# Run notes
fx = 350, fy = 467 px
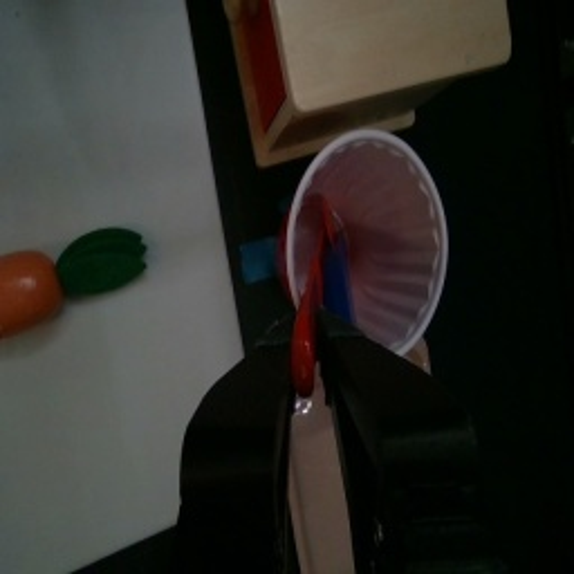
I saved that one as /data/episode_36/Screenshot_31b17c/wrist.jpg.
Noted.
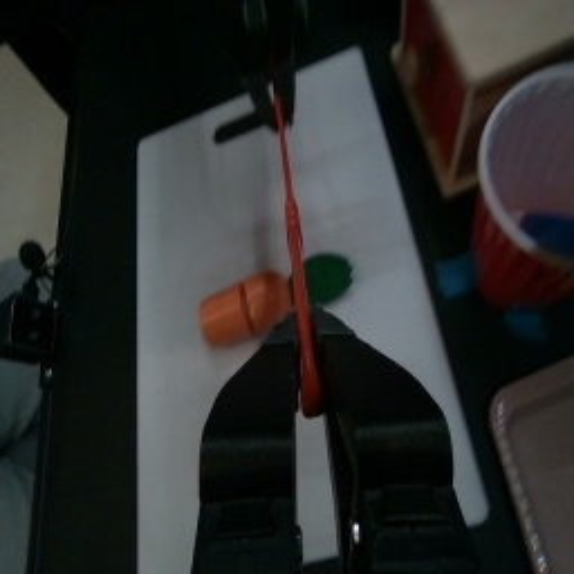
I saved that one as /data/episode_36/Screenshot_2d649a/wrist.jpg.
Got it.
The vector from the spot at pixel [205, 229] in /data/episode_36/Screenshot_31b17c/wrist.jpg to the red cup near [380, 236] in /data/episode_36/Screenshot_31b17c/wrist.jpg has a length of 0.137 m.
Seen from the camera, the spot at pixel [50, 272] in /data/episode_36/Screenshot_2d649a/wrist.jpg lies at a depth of 0.412 m.
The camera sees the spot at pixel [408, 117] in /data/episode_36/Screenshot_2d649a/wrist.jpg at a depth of 0.370 m.
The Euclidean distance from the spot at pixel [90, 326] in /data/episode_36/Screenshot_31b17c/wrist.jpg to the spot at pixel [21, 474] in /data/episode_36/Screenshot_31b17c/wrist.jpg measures 0.089 m.
